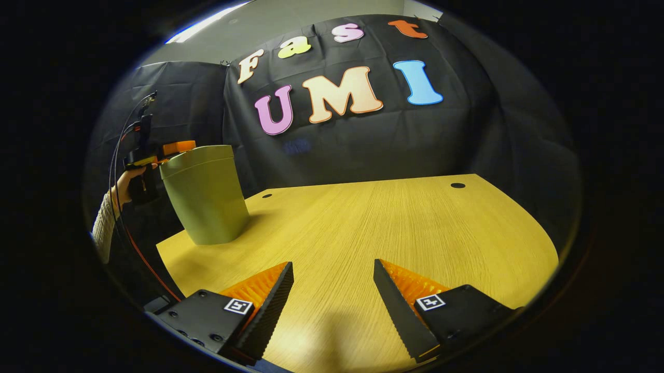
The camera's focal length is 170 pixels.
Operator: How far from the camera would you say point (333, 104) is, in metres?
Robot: 0.633 m
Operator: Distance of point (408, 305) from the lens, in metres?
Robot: 0.072 m
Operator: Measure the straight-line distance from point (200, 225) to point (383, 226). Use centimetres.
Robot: 46.9 cm
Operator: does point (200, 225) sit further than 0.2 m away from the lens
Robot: Yes
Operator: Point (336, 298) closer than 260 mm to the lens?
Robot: Yes
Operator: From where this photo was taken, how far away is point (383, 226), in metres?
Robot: 0.339 m
